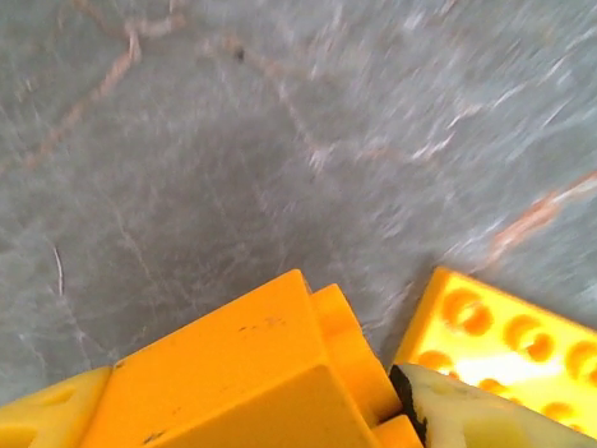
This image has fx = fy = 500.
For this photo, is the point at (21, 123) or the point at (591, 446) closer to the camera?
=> The nearer one is the point at (591, 446).
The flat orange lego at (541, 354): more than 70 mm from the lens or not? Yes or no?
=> Yes.
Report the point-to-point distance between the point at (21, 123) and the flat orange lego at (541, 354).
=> Just about 135 mm.
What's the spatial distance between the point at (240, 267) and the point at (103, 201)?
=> Roughly 37 mm in a straight line.
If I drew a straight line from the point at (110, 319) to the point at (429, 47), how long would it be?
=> About 103 mm.
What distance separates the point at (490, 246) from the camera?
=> It's roughly 130 mm from the lens.
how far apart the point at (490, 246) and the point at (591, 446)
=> Approximately 67 mm.
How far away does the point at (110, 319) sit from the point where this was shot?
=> Roughly 122 mm from the viewpoint.
